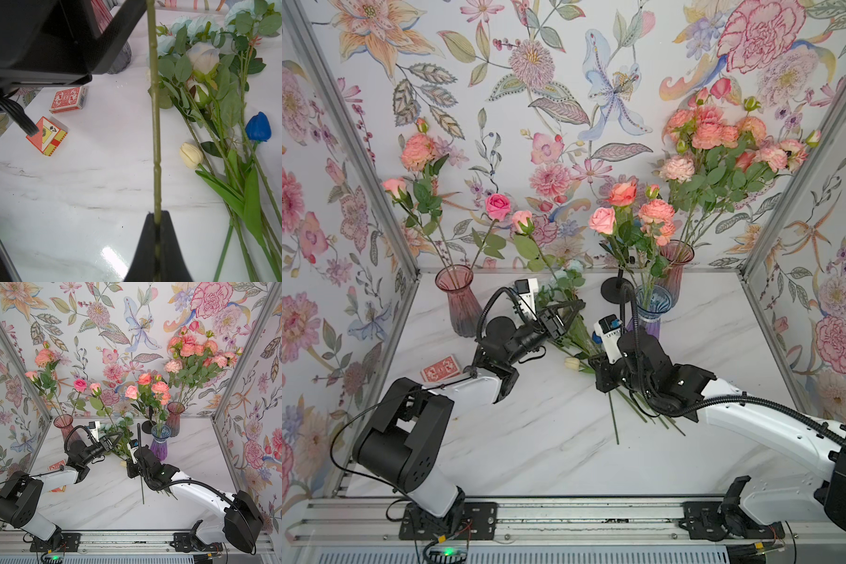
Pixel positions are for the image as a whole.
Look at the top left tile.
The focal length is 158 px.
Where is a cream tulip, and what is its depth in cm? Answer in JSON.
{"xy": [190, 156], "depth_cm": 25.8}
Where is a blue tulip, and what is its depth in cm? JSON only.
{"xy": [258, 127], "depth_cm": 24.6}
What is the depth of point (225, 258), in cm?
21.8
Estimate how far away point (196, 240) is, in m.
0.236
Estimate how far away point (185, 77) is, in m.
0.279
